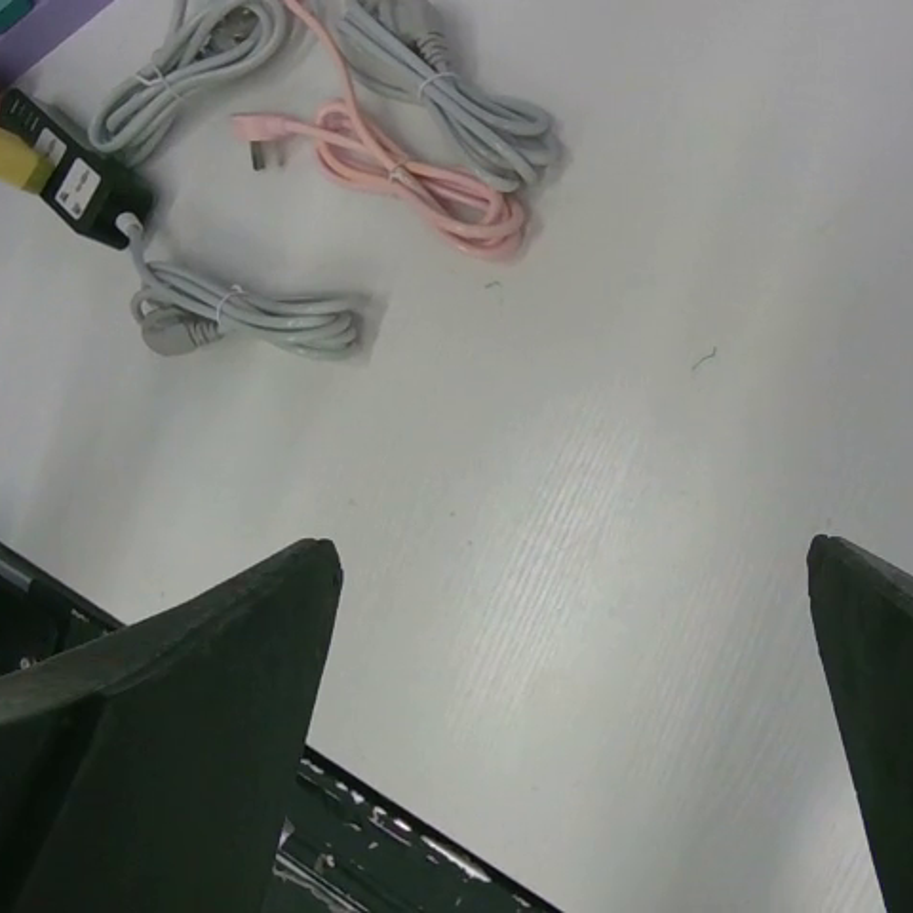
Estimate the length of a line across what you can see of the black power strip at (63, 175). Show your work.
Physical size ≈ 4.9 cm
Opposite edges: (45, 200), (86, 145)
Apparent size = √((86 - 45)² + (200 - 145)²) = 69 px
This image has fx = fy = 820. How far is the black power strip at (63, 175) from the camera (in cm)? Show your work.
Depth = focal length · physical size / apparent size = 820 · 4.9 / 69 = 58.2 cm
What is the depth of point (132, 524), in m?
0.574
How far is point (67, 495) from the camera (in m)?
0.597
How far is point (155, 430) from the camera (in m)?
0.572
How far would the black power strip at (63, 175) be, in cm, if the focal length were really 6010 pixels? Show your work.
Depth = focal length · physical size / apparent size = 6010 · 4.9 / 69 = 426.8 cm
